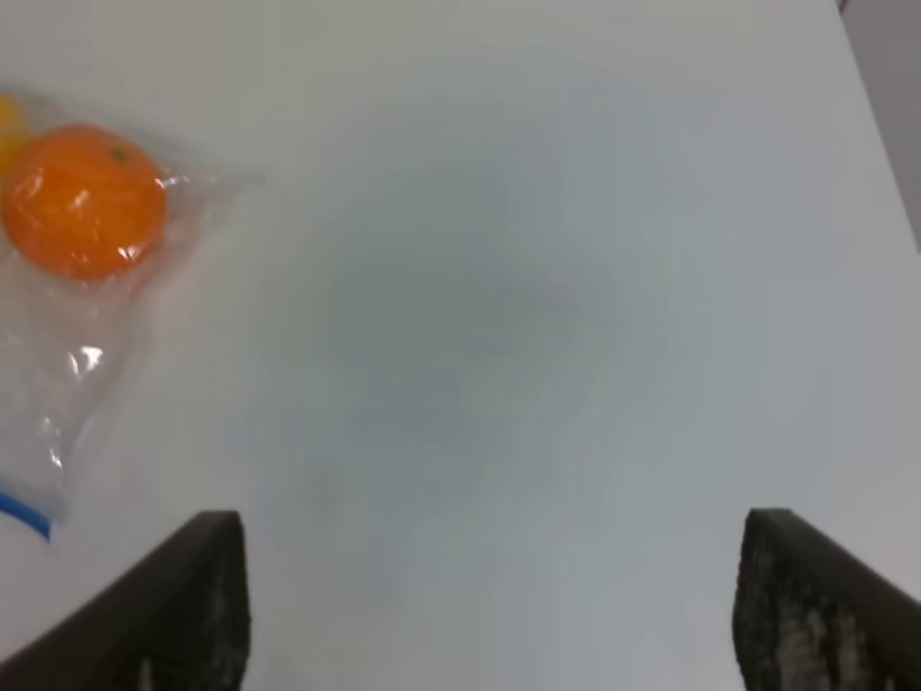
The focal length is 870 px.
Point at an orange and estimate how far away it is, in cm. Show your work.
Location: (84, 197)
Endpoints: (46, 271), (122, 138)
Size in pixels = √((122 - 46)² + (271 - 138)²) = 153 px
Physical size ≈ 7.5 cm
Distance from the camera = focal length × physical size / size in pixels = 870 × 7.5 / 153 = 42.6 cm
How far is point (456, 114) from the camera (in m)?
0.531
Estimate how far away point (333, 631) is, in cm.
37.7
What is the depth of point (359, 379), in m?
0.438
